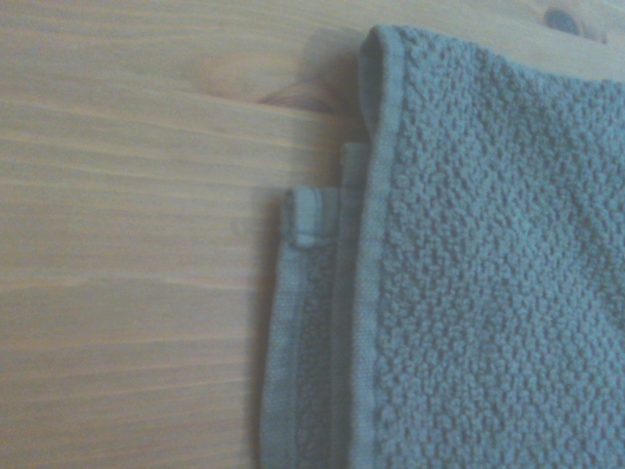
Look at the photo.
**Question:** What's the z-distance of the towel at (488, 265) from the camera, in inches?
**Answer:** 6in

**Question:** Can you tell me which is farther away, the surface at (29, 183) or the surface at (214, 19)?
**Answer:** the surface at (214, 19)

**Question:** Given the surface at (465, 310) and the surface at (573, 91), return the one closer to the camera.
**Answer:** the surface at (465, 310)

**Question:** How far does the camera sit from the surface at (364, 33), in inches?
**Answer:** 7in

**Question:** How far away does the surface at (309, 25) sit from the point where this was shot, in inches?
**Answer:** 7in

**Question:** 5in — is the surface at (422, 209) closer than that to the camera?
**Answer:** no

